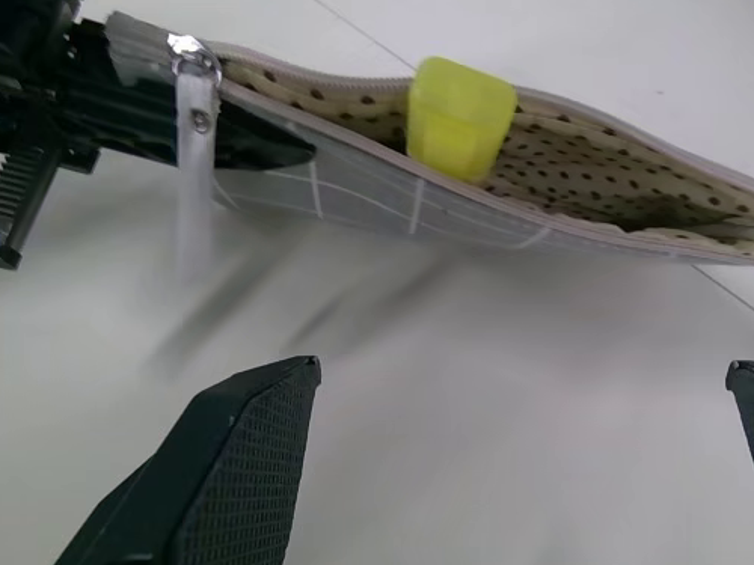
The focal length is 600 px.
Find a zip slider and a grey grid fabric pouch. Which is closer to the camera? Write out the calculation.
Zip slider: pixel (195, 67), depth ≈ 15.2 cm
Grey grid fabric pouch: pixel (581, 183), depth ≈ 21.3 cm
Comparison: 15.2 < 21.3
Answer: zip slider
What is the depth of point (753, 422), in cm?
9.5
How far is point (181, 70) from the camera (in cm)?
15.1
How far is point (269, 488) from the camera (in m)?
0.078
